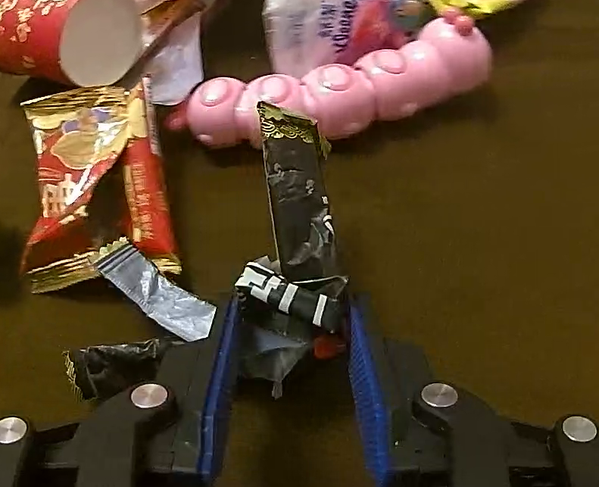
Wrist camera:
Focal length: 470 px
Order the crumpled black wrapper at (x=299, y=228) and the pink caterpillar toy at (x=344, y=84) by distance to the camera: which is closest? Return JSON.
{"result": "crumpled black wrapper"}
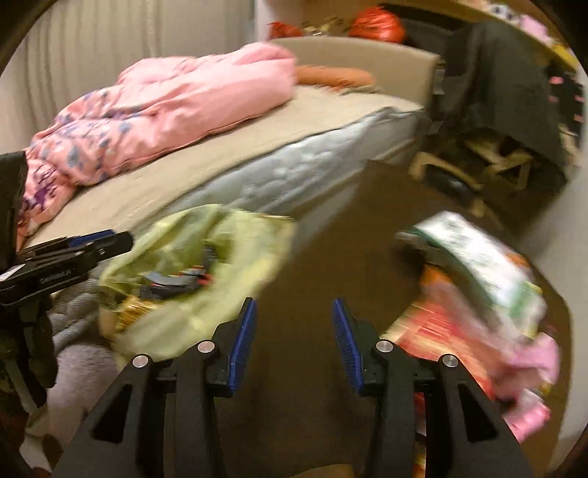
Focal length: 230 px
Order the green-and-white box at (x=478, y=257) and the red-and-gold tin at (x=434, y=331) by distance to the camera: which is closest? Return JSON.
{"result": "red-and-gold tin"}
